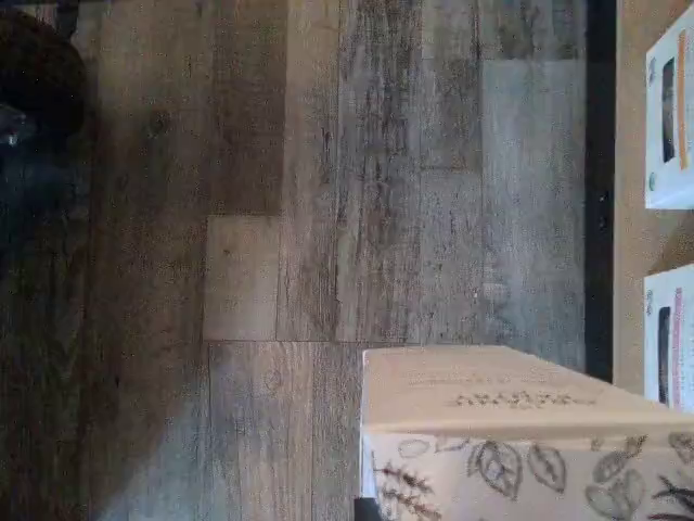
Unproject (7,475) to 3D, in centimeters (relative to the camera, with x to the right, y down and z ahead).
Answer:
(-29.2, 17.0, 54.8)

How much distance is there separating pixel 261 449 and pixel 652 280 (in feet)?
1.083

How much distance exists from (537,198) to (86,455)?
0.437m

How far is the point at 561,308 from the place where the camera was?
0.552 metres

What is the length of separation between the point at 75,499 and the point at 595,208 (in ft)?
1.620

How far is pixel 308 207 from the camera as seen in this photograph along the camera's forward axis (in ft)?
1.855

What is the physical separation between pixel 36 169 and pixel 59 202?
0.036 meters

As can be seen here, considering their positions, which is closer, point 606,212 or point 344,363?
point 606,212

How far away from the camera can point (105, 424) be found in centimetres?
55.0

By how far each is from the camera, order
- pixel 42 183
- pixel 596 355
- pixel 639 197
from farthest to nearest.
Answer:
pixel 42 183, pixel 596 355, pixel 639 197

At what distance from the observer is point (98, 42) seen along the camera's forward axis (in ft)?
1.919

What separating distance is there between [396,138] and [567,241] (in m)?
0.171

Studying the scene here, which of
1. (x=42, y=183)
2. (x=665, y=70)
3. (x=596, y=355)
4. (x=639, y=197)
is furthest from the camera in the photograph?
(x=42, y=183)

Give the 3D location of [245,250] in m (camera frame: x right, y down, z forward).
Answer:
(-0.095, -0.019, 0.562)

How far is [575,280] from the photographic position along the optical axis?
21.80 inches

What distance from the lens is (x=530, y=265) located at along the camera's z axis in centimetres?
55.6

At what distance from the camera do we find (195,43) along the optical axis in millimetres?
583

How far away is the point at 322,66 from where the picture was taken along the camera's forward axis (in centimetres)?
57.8

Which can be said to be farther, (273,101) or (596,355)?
(273,101)

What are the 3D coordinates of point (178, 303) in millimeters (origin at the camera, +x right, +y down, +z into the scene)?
(-152, 26, 558)

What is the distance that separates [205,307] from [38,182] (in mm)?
184

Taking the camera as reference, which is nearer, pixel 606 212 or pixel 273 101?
pixel 606 212

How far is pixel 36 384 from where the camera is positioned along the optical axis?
21.86 inches
